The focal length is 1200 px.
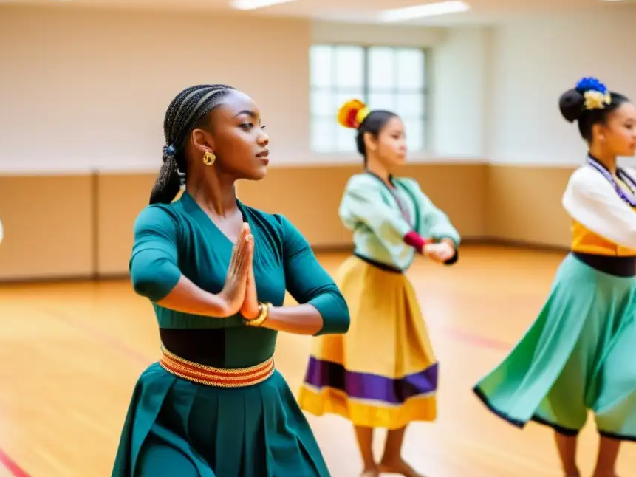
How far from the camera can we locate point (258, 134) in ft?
7.82

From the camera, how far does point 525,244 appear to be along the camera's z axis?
1346cm

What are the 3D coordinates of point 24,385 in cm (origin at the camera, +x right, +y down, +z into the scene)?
(-157, 79, 641)

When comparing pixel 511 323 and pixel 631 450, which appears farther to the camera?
pixel 511 323

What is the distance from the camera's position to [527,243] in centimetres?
1343

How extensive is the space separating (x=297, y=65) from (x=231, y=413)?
419 inches

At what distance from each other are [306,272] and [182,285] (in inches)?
15.1

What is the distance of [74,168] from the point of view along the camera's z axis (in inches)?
450

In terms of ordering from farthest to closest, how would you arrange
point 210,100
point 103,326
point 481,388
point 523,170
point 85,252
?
point 523,170 → point 85,252 → point 103,326 → point 481,388 → point 210,100

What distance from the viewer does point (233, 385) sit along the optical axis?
91.7 inches

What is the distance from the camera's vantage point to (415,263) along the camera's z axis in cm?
1219

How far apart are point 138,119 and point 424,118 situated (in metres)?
4.00

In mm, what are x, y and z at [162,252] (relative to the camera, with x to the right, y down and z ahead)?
(-282, 25, 2182)

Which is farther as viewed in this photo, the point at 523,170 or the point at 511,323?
the point at 523,170

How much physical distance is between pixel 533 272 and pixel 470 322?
10.0ft

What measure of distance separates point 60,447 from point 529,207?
8996 mm

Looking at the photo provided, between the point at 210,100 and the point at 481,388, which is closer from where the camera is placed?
the point at 210,100

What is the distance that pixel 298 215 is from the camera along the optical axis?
41.8 ft

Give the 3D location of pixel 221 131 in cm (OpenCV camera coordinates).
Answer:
(-19, -21, 237)

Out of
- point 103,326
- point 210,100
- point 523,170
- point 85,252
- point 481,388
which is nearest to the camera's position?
point 210,100

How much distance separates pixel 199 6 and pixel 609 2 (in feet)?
12.9

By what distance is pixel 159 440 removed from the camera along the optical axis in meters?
2.28

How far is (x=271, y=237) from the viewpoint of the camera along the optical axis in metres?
2.45
